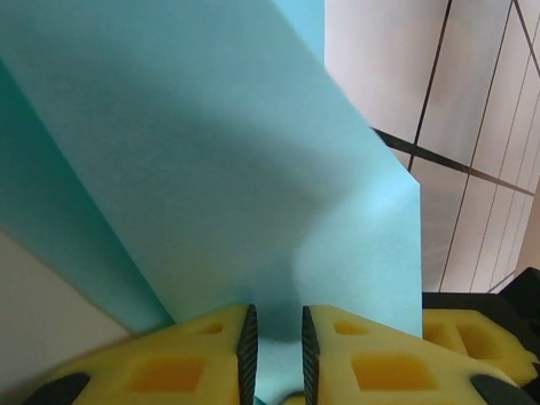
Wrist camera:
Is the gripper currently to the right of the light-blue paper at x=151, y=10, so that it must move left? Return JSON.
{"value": true}
